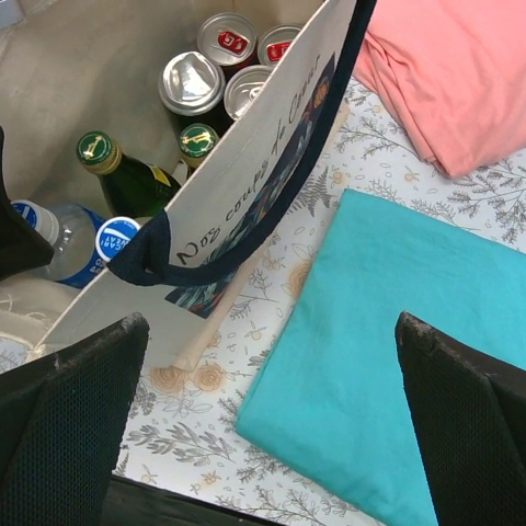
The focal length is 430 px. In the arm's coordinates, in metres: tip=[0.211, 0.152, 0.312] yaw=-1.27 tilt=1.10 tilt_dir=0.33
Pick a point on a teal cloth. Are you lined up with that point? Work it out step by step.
Teal cloth: pixel (324, 406)
Where the gripper would land, going straight down: (290, 351)
Error right in the image ~ 0.032 m
Error up in the image ~ -0.051 m
Image right, in the arm's axes = (cos(yaw), sin(yaw)) = (cos(-1.27), sin(-1.27)) = (0.296, -0.955)
Image up, in the arm's axes = (-sin(yaw), cos(yaw)) = (0.955, 0.296)
Move = error right * image right + error up * image up = 0.032 * (0.296, -0.955) + (-0.051) * (0.955, 0.296) = (-0.039, -0.046) m
New position = tip + move = (0.211, 0.152) + (-0.039, -0.046) = (0.172, 0.106) m
Distance to move = sqrt((-0.039)**2 + (-0.046)**2) = 0.060 m
Lined up (within 0.02 m)? 0.060 >= 0.02, so no
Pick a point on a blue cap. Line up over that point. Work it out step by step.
Blue cap: pixel (117, 230)
Where the gripper would land, going straight down: (290, 351)
Error right in the image ~ -0.097 m
Error up in the image ~ 0.064 m
Image right, in the arm's axes = (cos(yaw), sin(yaw)) = (cos(-1.27), sin(-1.27)) = (0.296, -0.955)
Image up, in the arm's axes = (-sin(yaw), cos(yaw)) = (0.955, 0.296)
Move = error right * image right + error up * image up = -0.097 * (0.296, -0.955) + 0.064 * (0.955, 0.296) = (0.032, 0.112) m
New position = tip + move = (0.211, 0.152) + (0.032, 0.112) = (0.243, 0.264) m
Distance to move = sqrt(0.032**2 + 0.112**2) = 0.116 m
Already lined up (within 0.02 m)? 0.116 >= 0.02, so no
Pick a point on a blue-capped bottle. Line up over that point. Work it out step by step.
Blue-capped bottle: pixel (69, 225)
Where the gripper would land, going straight down: (290, 351)
Error right in the image ~ -0.148 m
Error up in the image ~ 0.079 m
Image right, in the arm's axes = (cos(yaw), sin(yaw)) = (cos(-1.27), sin(-1.27)) = (0.296, -0.955)
Image up, in the arm's axes = (-sin(yaw), cos(yaw)) = (0.955, 0.296)
Move = error right * image right + error up * image up = -0.148 * (0.296, -0.955) + 0.079 * (0.955, 0.296) = (0.032, 0.165) m
New position = tip + move = (0.211, 0.152) + (0.032, 0.165) = (0.243, 0.317) m
Distance to move = sqrt(0.032**2 + 0.165**2) = 0.168 m
Already lined up (within 0.02 m)? 0.168 >= 0.02, so no
